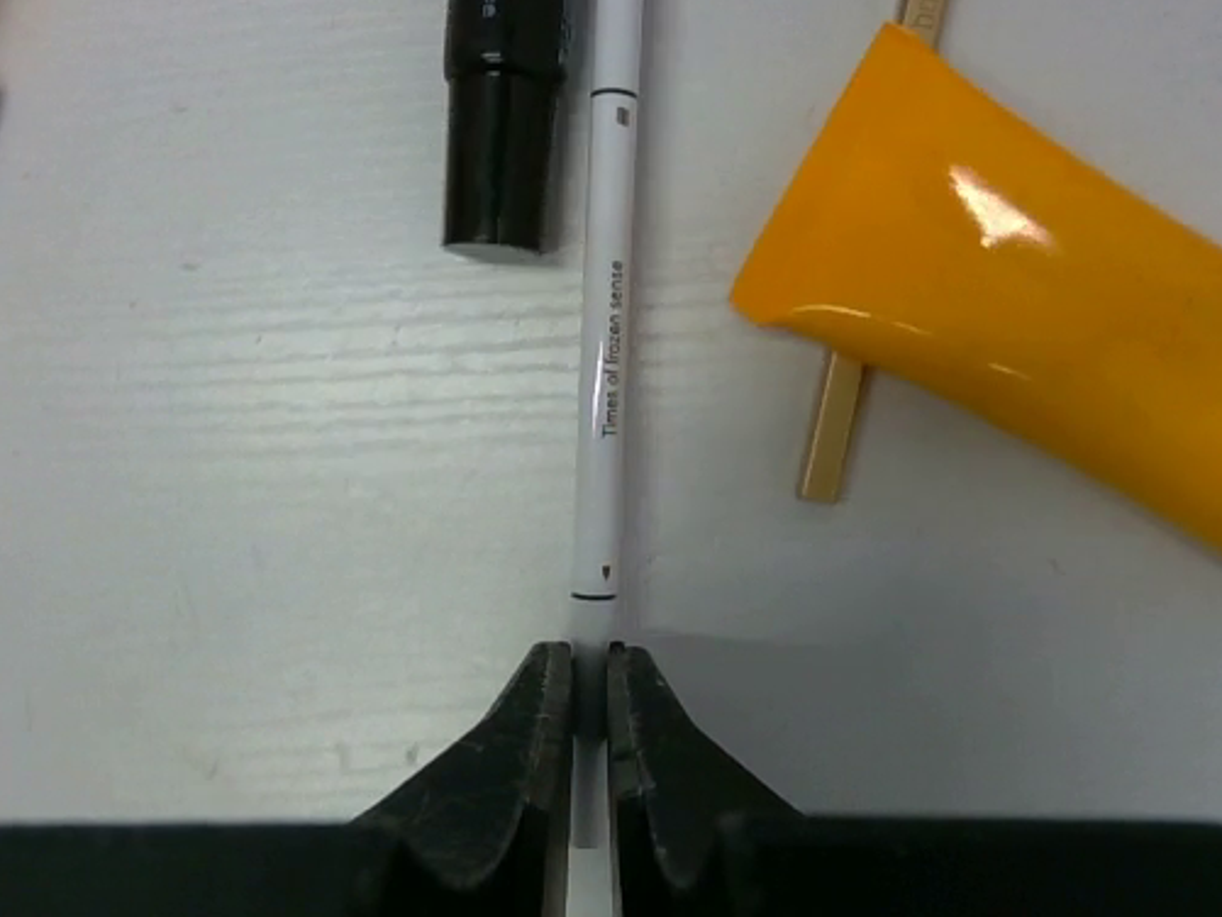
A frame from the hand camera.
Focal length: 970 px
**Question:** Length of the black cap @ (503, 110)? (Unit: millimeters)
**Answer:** 25 mm.

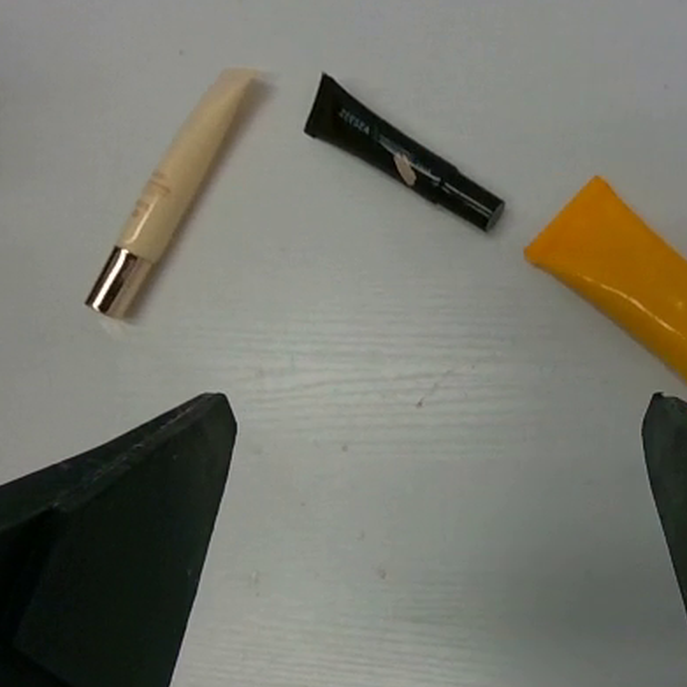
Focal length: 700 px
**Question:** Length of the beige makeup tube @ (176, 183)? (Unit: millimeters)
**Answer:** 124 mm.

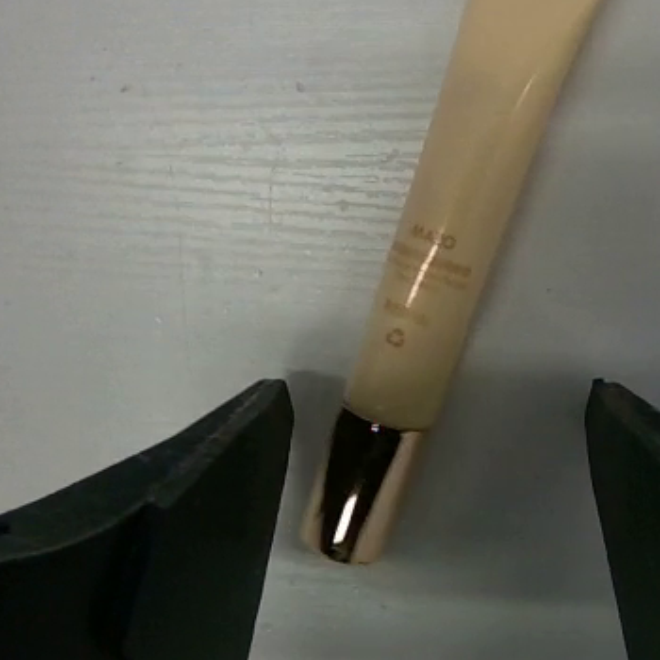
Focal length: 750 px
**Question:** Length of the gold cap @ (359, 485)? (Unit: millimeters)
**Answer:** 28 mm.

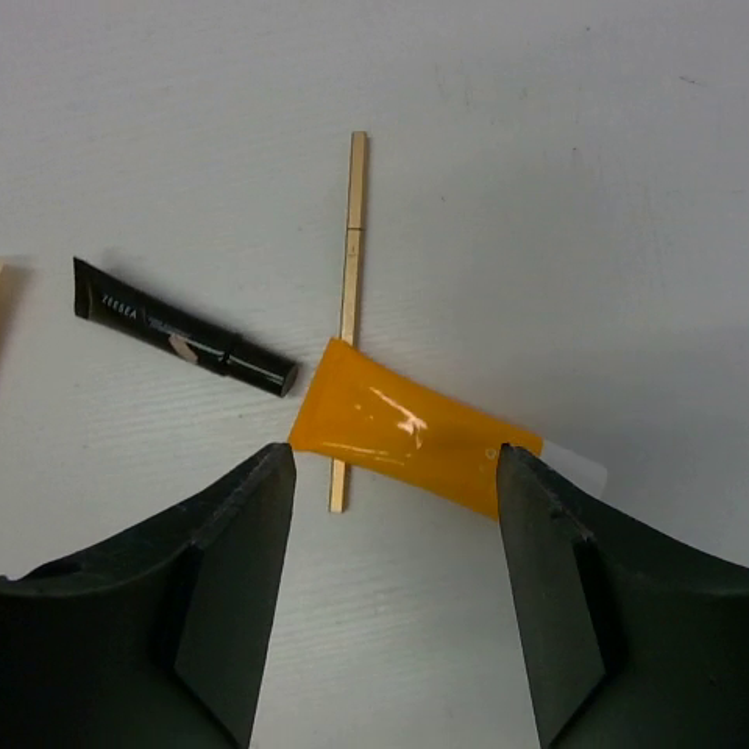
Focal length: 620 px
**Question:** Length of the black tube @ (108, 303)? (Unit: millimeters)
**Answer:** 95 mm.

